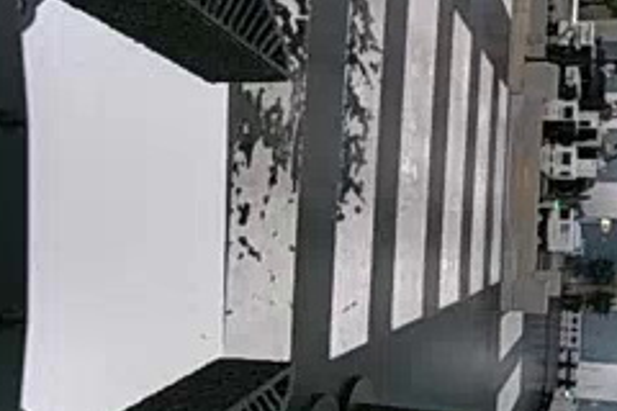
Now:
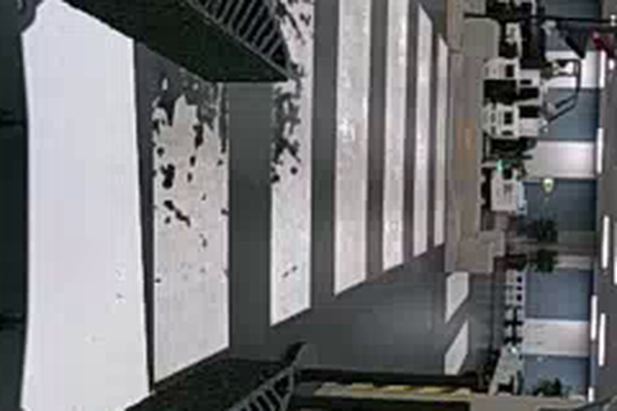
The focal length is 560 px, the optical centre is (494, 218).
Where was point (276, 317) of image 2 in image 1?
[335, 350]
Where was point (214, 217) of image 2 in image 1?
[283, 252]
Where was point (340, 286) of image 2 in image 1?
[397, 322]
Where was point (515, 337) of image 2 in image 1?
[569, 380]
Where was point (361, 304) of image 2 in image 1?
[417, 340]
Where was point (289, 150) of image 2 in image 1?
[354, 189]
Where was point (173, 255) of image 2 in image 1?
[245, 289]
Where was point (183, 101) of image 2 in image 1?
[261, 144]
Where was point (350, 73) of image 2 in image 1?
[414, 116]
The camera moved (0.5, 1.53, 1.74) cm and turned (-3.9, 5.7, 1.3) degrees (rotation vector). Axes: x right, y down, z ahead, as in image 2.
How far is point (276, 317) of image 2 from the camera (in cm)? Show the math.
Same point in image 1: (335, 350)
Lens distortion: small
With the camera's turn undone = (335, 350) rotated by (3.9, -5.7, -1.3) degrees = (278, 318)
Parallax in x = 278 - 276 = 2 px, too small to triangulate
Depth by eye ≈ 244.9 cm
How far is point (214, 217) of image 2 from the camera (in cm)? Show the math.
Same point in image 1: (283, 252)
Lens distortion: small
With the camera's turn undone = (283, 252) rotated by (3.9, -5.7, -1.3) degrees = (218, 220)
Parallax in x = 218 - 214 = 4 px, too small to triangulate
Depth by eye ≈ 197.1 cm
